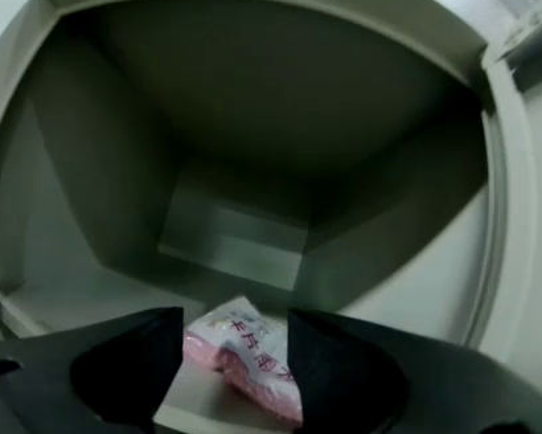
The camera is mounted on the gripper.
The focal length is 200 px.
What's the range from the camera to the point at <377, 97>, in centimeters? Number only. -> 12.8
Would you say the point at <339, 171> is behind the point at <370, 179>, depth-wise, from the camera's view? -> Yes
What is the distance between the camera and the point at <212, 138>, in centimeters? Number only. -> 29.3
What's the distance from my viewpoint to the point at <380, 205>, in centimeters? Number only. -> 21.7
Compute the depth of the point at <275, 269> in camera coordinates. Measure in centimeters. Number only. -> 43.9
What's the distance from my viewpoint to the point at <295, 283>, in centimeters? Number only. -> 43.6
